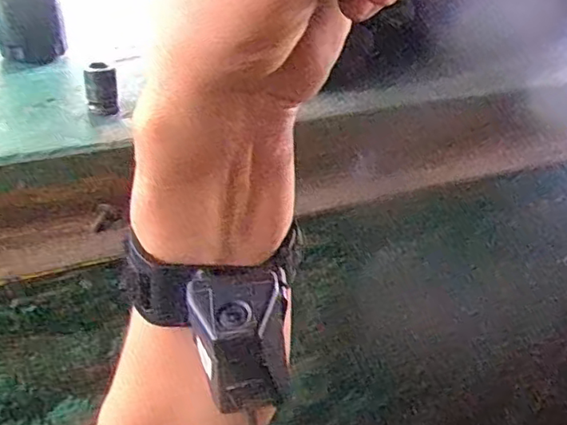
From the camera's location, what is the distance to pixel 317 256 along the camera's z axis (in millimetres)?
556

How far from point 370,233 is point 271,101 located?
0.362 m

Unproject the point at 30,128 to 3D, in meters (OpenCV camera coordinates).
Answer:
(-0.202, -0.067, 0.482)

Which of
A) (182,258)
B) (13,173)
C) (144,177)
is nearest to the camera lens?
(144,177)

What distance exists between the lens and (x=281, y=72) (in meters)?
0.196

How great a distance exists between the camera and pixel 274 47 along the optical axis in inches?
7.07

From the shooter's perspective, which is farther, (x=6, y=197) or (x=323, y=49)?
(x=6, y=197)

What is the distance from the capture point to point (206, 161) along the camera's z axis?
0.715 feet

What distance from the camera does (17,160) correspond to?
444 mm

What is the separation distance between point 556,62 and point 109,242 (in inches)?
21.14

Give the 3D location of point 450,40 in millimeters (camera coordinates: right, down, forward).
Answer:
(174, -180, 631)

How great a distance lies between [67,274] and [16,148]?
0.105 meters

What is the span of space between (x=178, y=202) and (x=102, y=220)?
260 millimetres

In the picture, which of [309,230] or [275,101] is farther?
[309,230]

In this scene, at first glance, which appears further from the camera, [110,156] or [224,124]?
[110,156]

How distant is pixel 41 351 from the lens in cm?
46.6

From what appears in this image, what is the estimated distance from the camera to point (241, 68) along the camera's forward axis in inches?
7.28

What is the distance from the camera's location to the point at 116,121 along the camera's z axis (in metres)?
0.494

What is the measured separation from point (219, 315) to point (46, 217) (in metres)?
0.291

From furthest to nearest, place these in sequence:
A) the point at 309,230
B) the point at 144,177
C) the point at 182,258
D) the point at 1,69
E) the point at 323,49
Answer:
the point at 1,69
the point at 309,230
the point at 182,258
the point at 144,177
the point at 323,49

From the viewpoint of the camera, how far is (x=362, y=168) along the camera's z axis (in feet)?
1.825

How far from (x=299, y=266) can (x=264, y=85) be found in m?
0.374

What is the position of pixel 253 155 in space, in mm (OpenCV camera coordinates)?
(-11, -21, 222)
